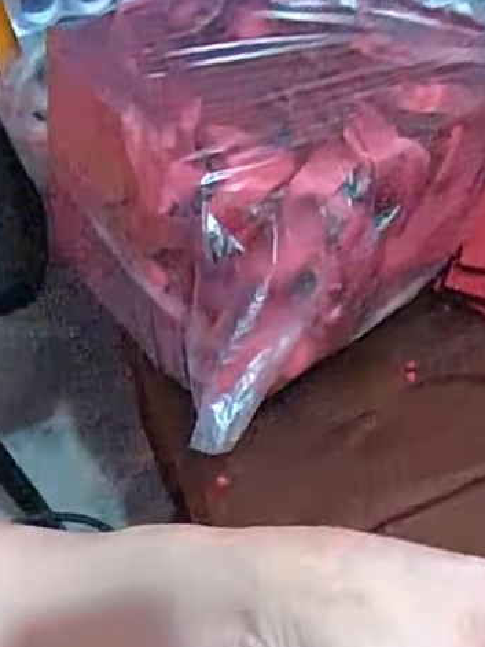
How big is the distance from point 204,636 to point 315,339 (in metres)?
0.231

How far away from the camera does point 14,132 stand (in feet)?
1.820

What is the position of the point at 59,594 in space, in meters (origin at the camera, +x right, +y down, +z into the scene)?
(-0.058, 0.085, 0.247)

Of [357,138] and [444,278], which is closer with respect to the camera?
[357,138]

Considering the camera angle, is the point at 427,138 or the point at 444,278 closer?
the point at 427,138

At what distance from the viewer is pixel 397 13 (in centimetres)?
47.8

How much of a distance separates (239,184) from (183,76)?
0.303 feet

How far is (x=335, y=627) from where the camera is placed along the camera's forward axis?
193 mm

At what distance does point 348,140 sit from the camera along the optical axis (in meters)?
0.411

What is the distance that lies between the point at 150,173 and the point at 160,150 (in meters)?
0.012

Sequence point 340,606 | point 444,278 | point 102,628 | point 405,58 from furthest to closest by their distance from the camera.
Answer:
point 444,278
point 405,58
point 102,628
point 340,606

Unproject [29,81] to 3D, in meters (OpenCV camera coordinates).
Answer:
(-0.140, -0.157, 0.545)

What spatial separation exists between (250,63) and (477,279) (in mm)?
198

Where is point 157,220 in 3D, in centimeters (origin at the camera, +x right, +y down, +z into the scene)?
(-4.4, -5.2, 41.7)

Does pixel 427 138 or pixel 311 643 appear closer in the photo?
pixel 311 643

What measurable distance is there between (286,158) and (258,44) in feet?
0.298

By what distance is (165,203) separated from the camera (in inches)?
16.22

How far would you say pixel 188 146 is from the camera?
410 mm

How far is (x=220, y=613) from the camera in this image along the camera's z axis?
8.47 inches

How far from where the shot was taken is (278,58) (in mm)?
454

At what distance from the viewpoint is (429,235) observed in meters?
0.458

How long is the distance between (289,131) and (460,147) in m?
0.100

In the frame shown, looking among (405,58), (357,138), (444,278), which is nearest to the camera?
(357,138)
